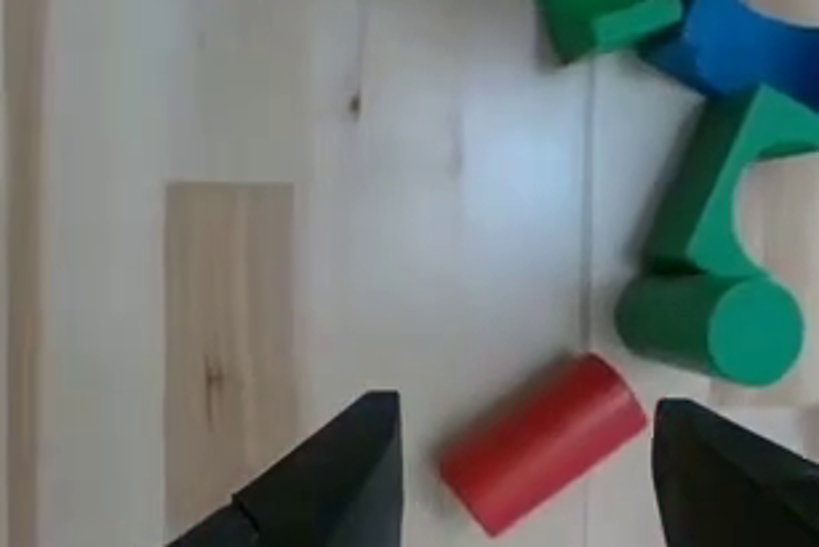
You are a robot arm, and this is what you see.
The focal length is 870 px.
I'm trying to figure out the layout here. Is the red bar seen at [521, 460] on the left or the right of the green block seen at [756, 126] in the photo? left
If the camera stays put, does the green cylinder need to go right or left to end up horizontally centred? left
The gripper's maximum opening is 5 cm. Is the green cylinder too wide to go between the fingers? (Y/N) N
Is the red bar too wide relative to a 6 cm gripper opening? (Y/N) N
